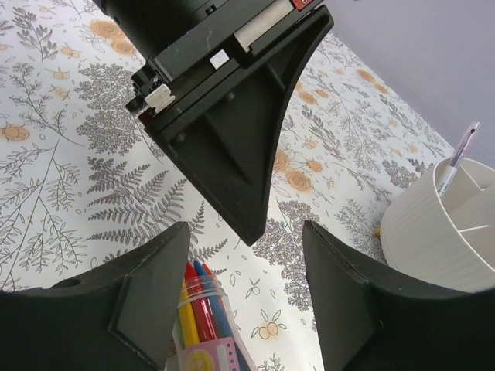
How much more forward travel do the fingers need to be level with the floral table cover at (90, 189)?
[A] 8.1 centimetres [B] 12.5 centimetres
[A]
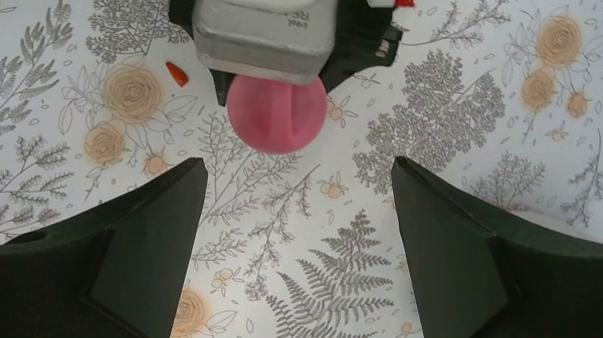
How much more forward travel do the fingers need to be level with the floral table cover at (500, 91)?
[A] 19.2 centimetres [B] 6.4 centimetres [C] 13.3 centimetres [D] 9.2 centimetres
[C]
